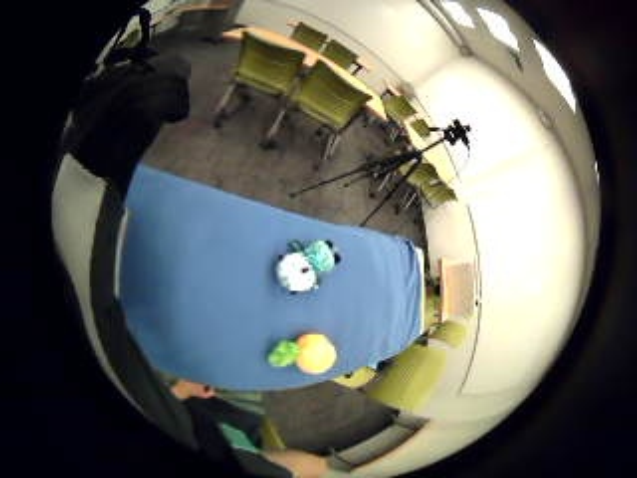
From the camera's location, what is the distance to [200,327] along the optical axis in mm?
202

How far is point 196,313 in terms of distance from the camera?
0.681ft

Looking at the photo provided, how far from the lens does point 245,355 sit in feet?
0.765
